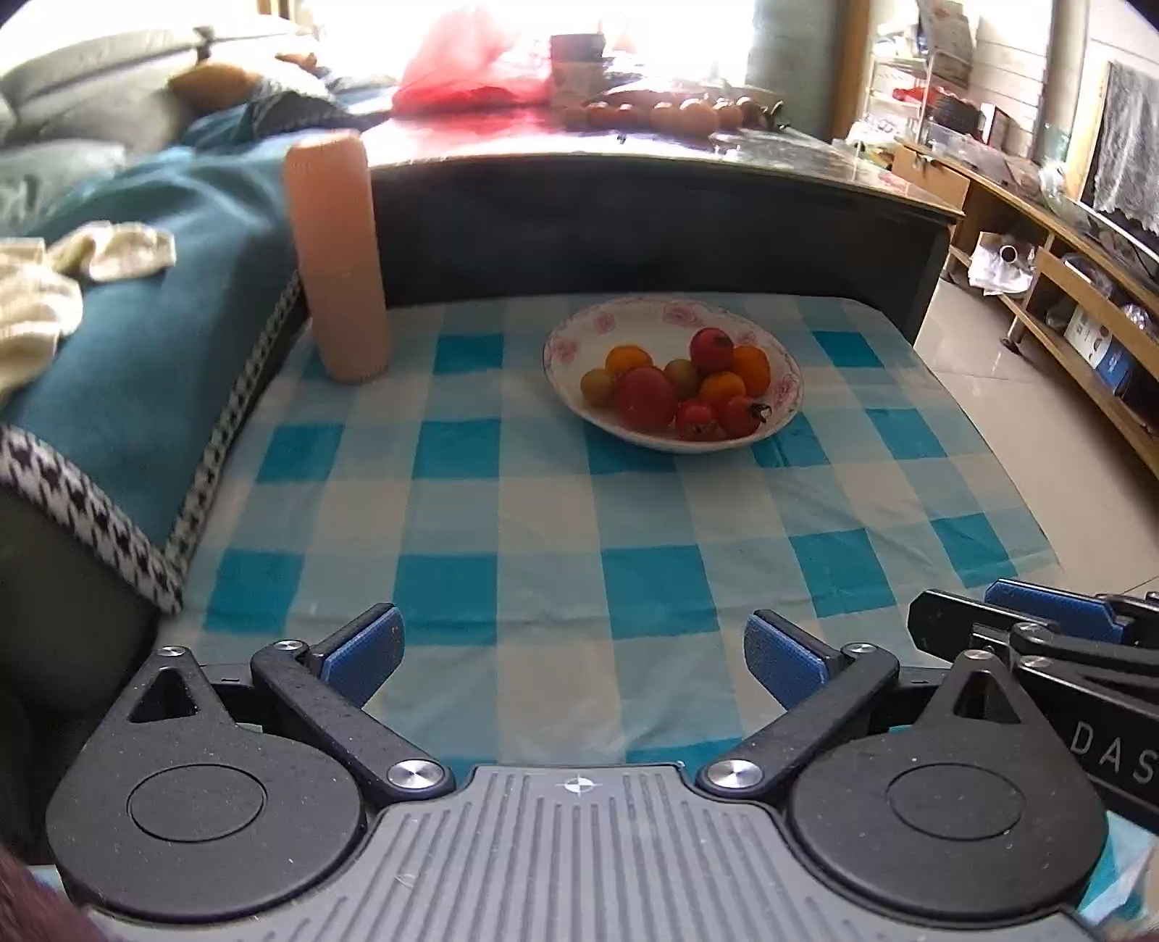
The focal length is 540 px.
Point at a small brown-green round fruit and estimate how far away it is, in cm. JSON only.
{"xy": [597, 384], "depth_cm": 35.5}
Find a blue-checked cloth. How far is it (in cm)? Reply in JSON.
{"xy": [573, 580], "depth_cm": 28.6}
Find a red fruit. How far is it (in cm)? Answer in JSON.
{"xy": [645, 393], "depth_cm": 33.4}
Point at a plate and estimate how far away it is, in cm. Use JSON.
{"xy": [661, 325], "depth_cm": 43.1}
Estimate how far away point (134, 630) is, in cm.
21.5
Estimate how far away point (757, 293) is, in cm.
49.2
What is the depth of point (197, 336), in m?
0.273
